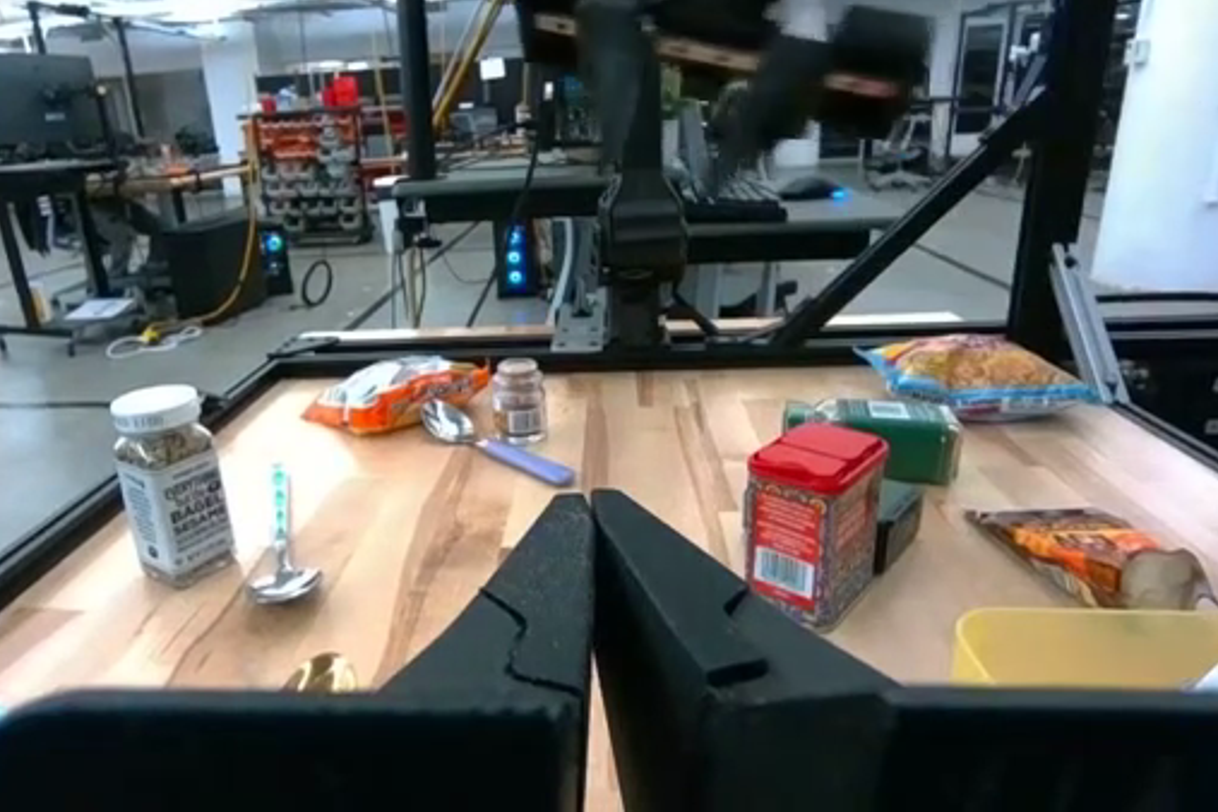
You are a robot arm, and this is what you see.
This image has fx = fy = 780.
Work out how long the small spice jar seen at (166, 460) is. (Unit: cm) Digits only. 11.5
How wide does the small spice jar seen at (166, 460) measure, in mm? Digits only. 54
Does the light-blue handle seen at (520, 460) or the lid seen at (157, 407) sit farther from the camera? light-blue handle
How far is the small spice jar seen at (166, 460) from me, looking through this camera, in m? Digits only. 0.427
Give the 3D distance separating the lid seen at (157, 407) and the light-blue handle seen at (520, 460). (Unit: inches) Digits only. 9.8
